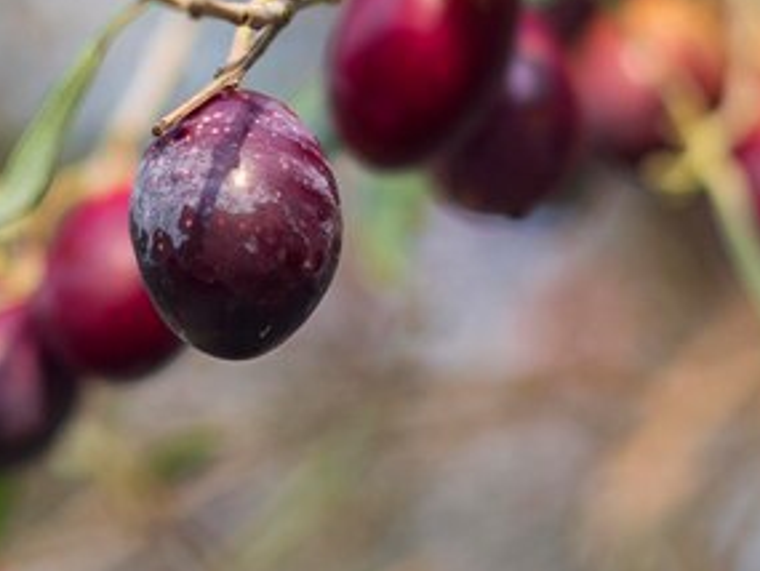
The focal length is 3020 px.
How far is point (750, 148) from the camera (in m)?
0.30
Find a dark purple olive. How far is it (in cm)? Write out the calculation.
Position in the image: (236, 225)
Edges: (233, 358), (238, 89)
Apparent span = √((238 - 233)² + (358 - 89)²) = 269 px
Actual span ≈ 1.9 cm
Distance from the camera = focal length · actual span / apparent span = 3020 · 1.9 / 269 = 21.3 cm
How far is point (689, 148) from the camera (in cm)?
30.0
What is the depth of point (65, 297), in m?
0.26
